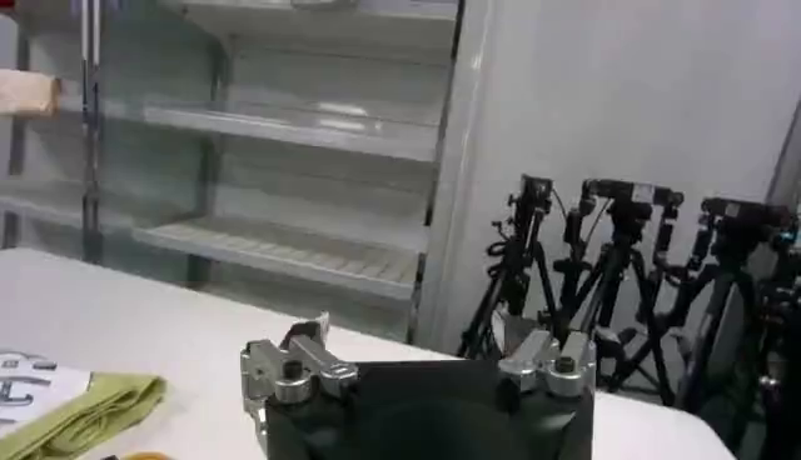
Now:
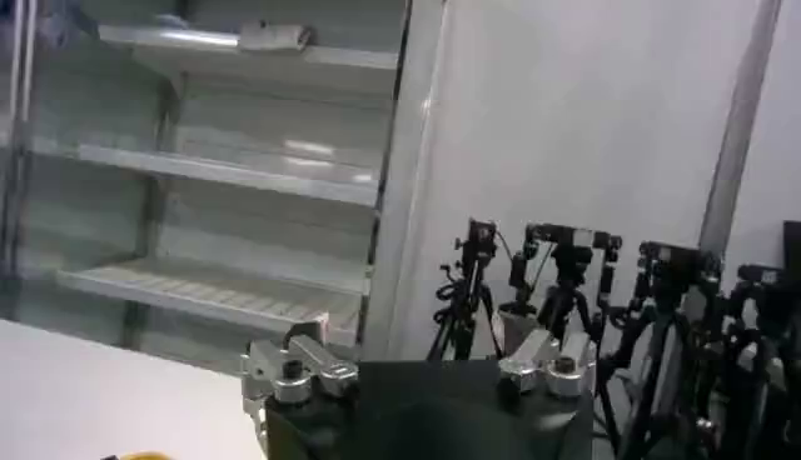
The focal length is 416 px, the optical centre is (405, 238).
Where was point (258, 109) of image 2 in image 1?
[307, 67]
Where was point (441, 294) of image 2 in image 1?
[491, 251]
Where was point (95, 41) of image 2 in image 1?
[152, 3]
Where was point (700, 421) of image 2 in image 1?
[762, 379]
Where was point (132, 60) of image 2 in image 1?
[185, 21]
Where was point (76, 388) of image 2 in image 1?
[178, 328]
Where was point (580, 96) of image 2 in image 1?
[642, 43]
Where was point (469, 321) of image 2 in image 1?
[523, 276]
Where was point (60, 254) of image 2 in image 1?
[133, 212]
